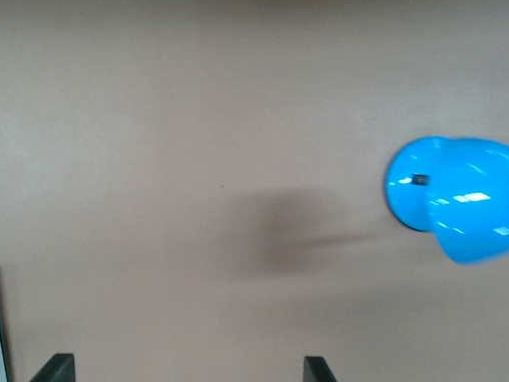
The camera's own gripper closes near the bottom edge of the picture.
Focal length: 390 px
Q: in the tool frame, how should the end effector translate to align with the lamp at (462, 190)? -> right: 217 millimeters / up: 68 millimeters
How much further along its pointing direction must the tool tip go to reach the level of the lamp at (462, 190)? -> about 166 millimeters
